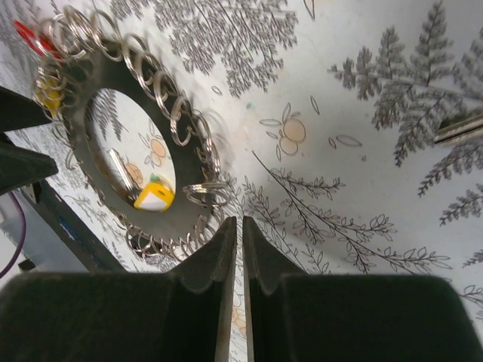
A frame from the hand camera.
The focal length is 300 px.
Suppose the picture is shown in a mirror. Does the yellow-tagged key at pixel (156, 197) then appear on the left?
no

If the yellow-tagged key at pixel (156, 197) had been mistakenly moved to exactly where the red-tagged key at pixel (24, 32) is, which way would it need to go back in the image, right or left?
right

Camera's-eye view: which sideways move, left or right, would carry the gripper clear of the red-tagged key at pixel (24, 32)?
right

